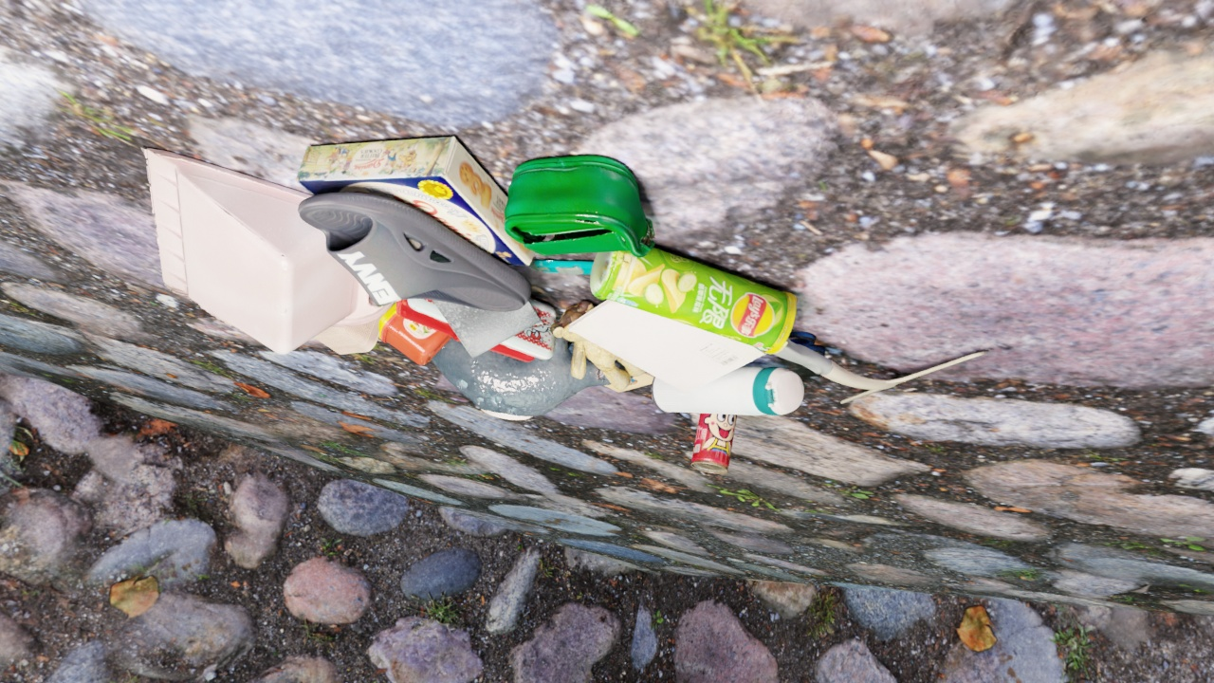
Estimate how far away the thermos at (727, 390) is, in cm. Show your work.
Edges: (652, 390), (804, 390)
Physical size across the view: about 20.5 cm
Size in pixels = 804 - 652 = 152 px
Focal length: about 870 px
Distance from the camera = focal length * physical size / size in pixels = 870 * 20.5 / 152 = 117.3 cm
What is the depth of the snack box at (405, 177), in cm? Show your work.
Edges: (299, 170), (536, 255)
Physical size across the view: about 26.2 cm
Size in pixels = sqrt((536 - 299)^2 + (255 - 170)^2) = 252 px
Distance from the camera = focal length * physical size / size in pixels = 870 * 26.2 / 252 = 90.5 cm
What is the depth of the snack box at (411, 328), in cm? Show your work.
Edges: (385, 312), (441, 348)
Physical size across the view: about 8.8 cm
Size in pixels = sqrt((441 - 385)^2 + (348 - 312)^2) = 67 px
Distance from the camera = focal length * physical size / size in pixels = 870 * 8.8 / 67 = 114.3 cm
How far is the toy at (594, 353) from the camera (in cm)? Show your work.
Edges: (566, 309), (633, 389)
Physical size across the view: about 13.7 cm
Size in pixels = sqrt((633 - 566)^2 + (389 - 309)^2) = 104 px
Distance from the camera = focal length * physical size / size in pixels = 870 * 13.7 / 104 = 114.6 cm
